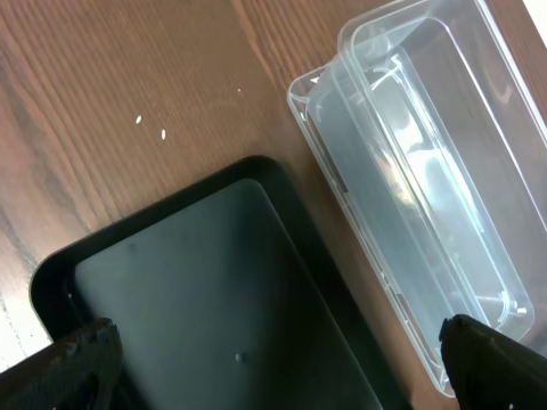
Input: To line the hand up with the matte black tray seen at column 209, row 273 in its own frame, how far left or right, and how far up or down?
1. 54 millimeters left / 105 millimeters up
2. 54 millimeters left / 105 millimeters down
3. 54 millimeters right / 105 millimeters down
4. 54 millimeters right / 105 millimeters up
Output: 2
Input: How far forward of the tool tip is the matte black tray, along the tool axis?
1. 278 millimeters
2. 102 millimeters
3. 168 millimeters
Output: 3
